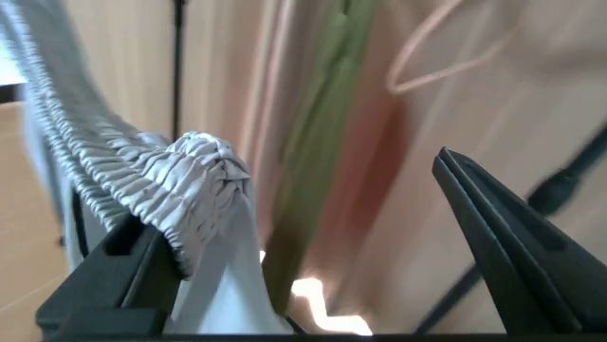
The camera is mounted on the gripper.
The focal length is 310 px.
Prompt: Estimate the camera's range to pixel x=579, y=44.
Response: ~389 mm

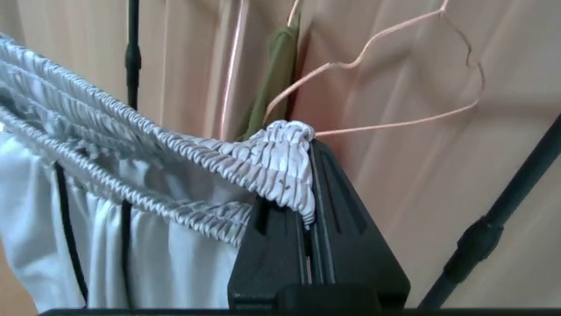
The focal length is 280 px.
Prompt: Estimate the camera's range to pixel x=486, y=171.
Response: ~458 mm

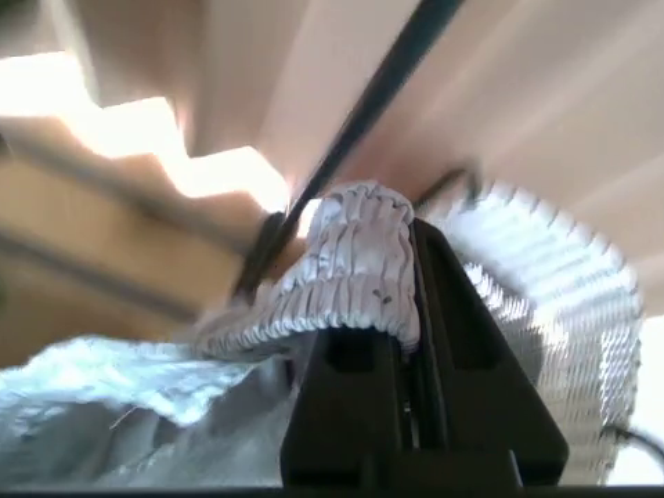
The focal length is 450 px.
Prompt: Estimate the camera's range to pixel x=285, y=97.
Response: ~651 mm

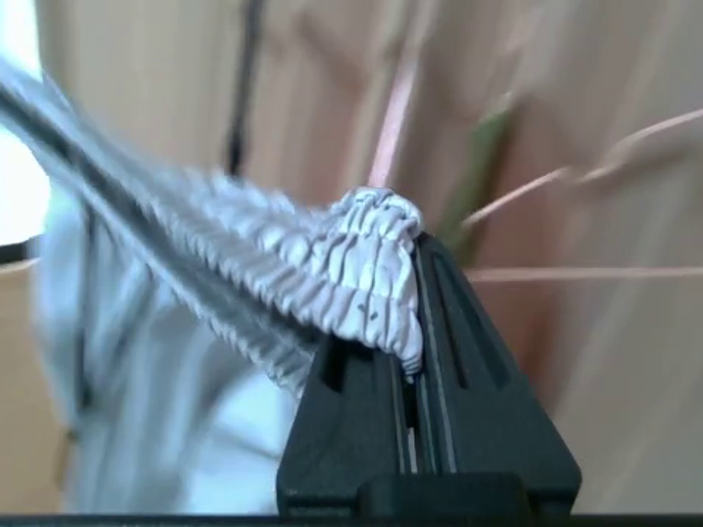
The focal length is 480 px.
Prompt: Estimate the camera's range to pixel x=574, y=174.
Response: ~501 mm

